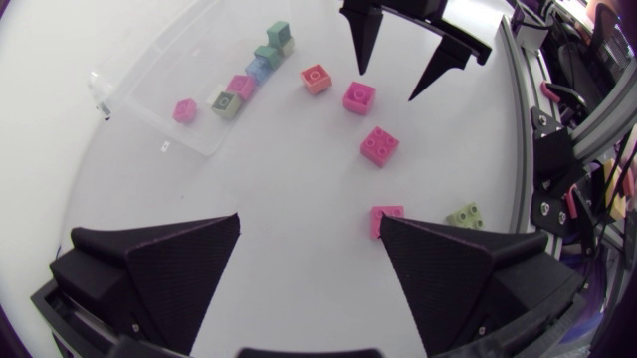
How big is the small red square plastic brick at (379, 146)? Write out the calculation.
True size ≈ 3.3 cm
Edges: (366, 137), (391, 155)
Apparent size = √((391 − 366)² + (155 − 137)²) = 31 px
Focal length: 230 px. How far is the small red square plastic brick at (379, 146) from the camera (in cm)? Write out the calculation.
Distance from the camera = focal length × true size ÷ apparent size = 230 × 3.3 ÷ 31 = 24.5 cm
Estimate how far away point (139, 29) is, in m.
0.439
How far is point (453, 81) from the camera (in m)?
0.264
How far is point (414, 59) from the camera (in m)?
0.290
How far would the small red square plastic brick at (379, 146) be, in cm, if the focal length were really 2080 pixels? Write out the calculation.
Distance from the camera = focal length × true size ÷ apparent size = 2080 × 3.3 ÷ 31 = 221.4 cm
